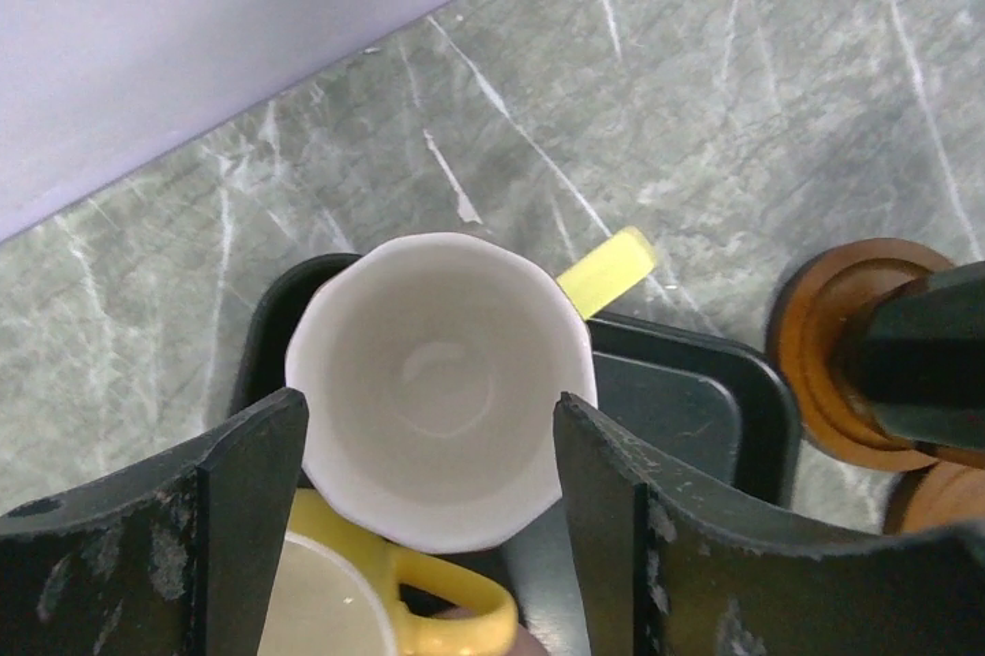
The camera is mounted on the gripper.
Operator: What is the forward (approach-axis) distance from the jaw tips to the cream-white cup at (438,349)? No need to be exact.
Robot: 0.03 metres
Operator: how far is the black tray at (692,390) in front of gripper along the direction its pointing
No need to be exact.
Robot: 0.07 metres
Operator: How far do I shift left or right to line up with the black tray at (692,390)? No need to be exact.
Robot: 0.12 metres right
